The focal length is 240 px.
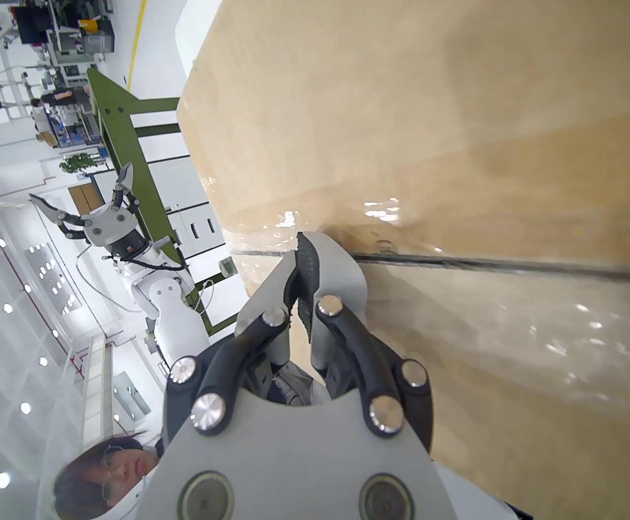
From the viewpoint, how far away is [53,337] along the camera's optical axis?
4.998 m

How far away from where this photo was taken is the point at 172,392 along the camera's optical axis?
6.3 centimetres

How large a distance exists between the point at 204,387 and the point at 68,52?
494.5cm

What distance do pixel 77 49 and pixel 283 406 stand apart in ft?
15.800

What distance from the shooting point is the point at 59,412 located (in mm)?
4240

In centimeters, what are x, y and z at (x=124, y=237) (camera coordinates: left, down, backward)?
(28.5, -2.4, -36.2)

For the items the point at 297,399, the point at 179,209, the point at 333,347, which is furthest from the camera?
the point at 179,209

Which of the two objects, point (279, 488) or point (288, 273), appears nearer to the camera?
point (279, 488)

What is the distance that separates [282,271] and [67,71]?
215.64 inches

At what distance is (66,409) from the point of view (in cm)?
443.3

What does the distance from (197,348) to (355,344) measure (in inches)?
17.46

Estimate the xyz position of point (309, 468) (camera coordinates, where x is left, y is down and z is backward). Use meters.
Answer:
(-0.001, 0.046, -0.047)

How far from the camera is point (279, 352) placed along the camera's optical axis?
8.5 cm

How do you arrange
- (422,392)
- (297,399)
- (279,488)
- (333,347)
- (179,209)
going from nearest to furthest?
(279,488) < (422,392) < (333,347) < (297,399) < (179,209)

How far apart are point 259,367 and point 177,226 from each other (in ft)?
5.835

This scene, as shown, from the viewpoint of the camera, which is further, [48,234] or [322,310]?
[48,234]

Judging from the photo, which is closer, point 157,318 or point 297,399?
point 157,318

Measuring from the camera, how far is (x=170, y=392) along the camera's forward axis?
63 millimetres

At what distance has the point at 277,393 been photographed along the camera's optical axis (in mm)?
744

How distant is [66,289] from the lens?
4.999m

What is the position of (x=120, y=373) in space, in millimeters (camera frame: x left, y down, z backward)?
(4048, 2656, -4923)

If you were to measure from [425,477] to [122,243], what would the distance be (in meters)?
0.451

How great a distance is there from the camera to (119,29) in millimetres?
2324
